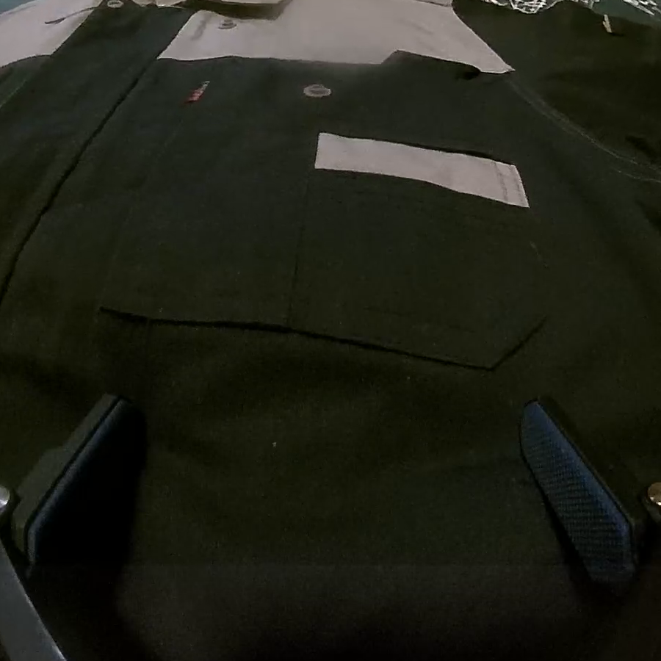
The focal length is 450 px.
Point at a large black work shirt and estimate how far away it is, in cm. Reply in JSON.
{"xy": [260, 239], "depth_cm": 12.3}
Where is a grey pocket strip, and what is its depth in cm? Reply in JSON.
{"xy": [419, 170], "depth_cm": 14.6}
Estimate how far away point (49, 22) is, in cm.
23.9
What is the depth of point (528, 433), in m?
0.09
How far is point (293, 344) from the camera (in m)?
0.10
